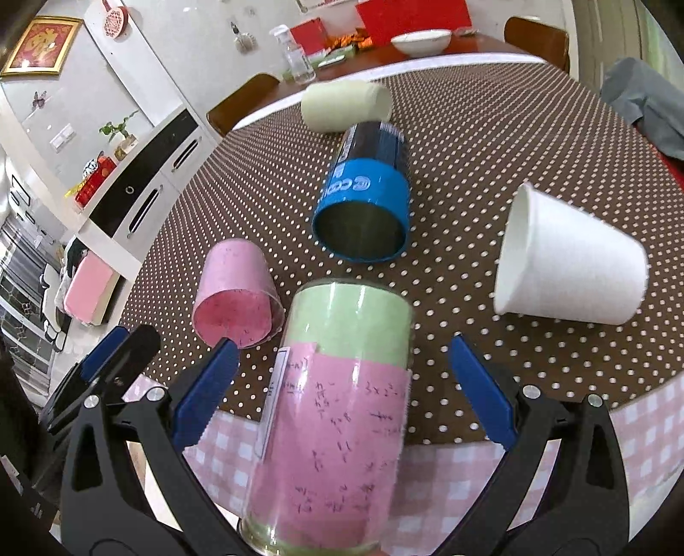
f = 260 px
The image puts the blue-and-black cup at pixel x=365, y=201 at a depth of 153 mm.
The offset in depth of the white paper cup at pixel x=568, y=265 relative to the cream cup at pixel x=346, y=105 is -200 mm.
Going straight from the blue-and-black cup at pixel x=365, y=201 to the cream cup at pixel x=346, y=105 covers 210 mm.
